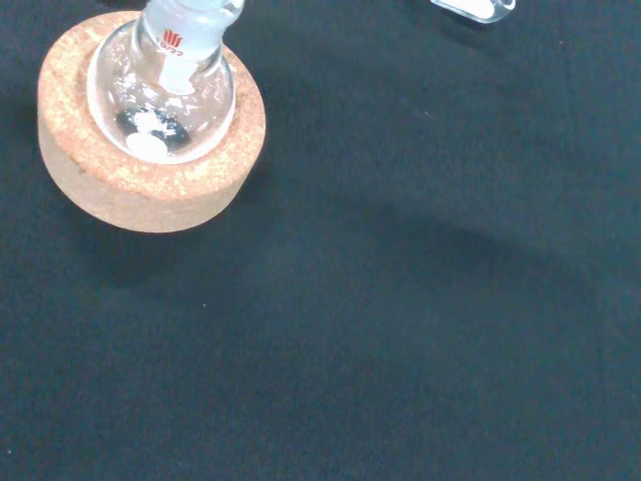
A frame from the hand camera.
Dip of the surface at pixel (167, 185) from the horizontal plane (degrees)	4
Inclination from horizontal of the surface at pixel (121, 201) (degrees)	89
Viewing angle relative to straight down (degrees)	33
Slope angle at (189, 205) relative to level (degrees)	87
